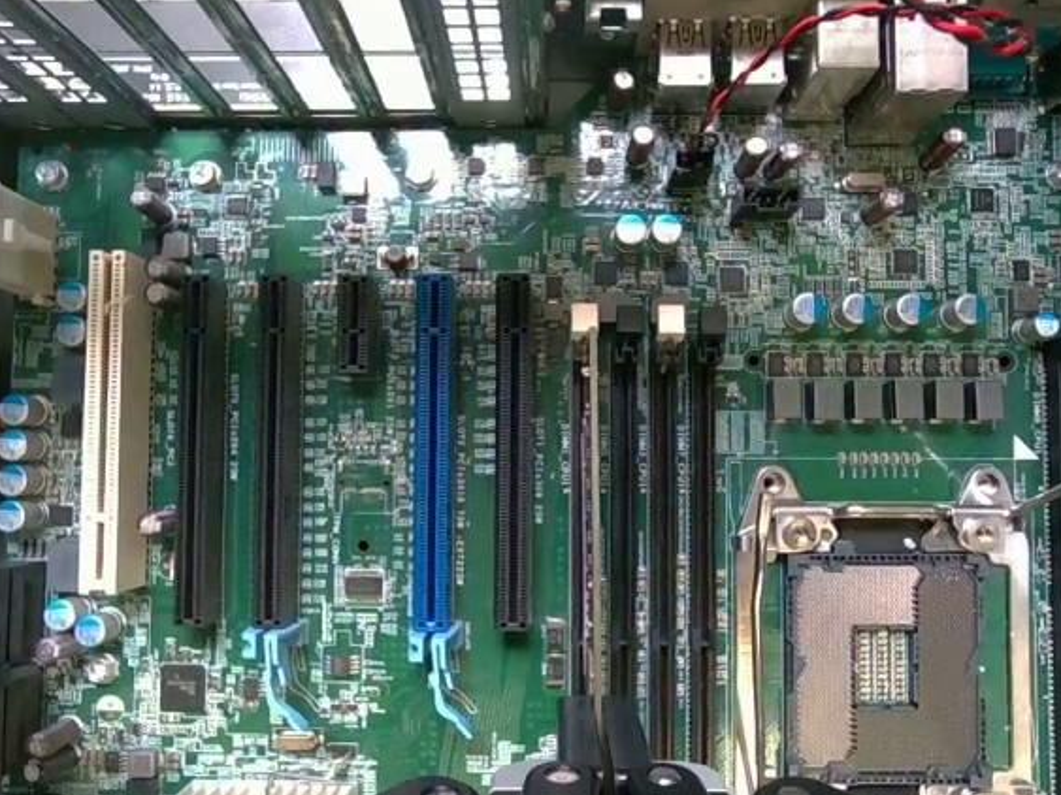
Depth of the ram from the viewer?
~19.2 centimetres
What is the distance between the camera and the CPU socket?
~19.0 centimetres
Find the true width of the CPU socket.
~5.0 centimetres
